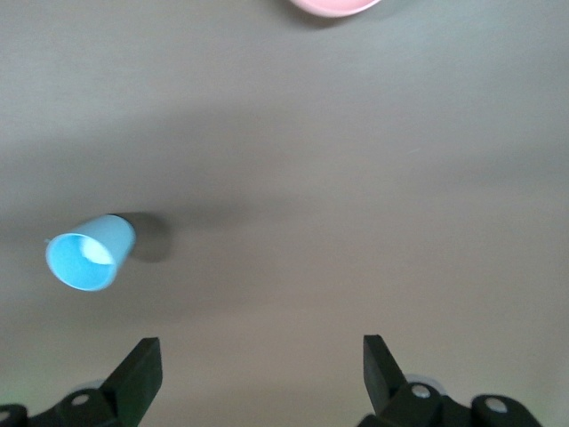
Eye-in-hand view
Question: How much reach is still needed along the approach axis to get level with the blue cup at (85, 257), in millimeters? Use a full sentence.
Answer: Ignoring sideways offset, the blue cup at (85, 257) is ahead of the fingertips along the gripper's pointing direction by 270 mm.

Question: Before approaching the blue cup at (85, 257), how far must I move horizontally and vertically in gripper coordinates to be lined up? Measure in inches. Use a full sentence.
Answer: The sideways and vertical offset from the gripper's axis to the blue cup at (85, 257) is 9 in to the left and 1 in down.

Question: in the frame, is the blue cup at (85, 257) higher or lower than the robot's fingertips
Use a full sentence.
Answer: The blue cup at (85, 257) is higher in the frame.

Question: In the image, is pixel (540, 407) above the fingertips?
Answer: No.

